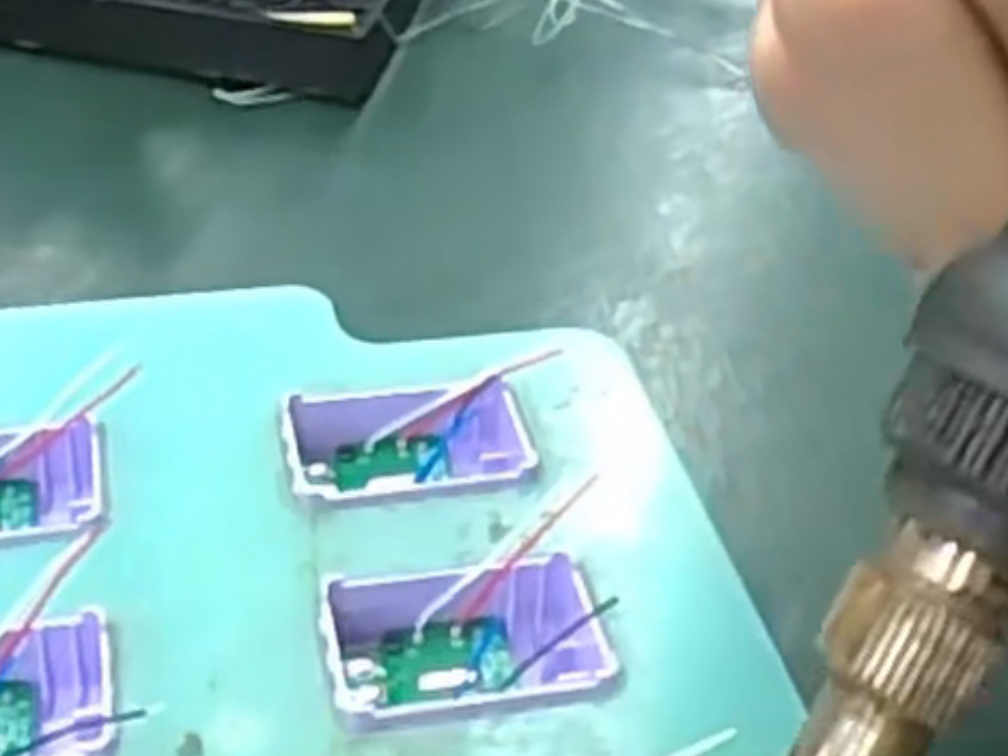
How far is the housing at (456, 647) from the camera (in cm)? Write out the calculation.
Edge pixels: (323, 659), (607, 615)
Actual size ≈ 3.3 cm
Apparent size = √((607 - 323)² + (659 - 615)²) = 287 px
Focal length ≈ 1480 px
Distance = focal length × actual size / apparent size = 1480 × 3.3 / 287 = 17.0 cm
